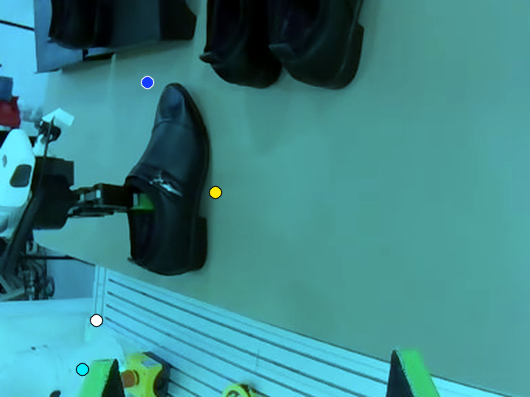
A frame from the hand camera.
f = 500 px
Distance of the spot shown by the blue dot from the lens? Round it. 32 inches
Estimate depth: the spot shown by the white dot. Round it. 44 inches
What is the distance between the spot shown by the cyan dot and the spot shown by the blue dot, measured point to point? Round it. 23 inches
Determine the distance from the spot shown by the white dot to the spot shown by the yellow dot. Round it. 24 inches
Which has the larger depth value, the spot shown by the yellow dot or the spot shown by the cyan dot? The spot shown by the cyan dot
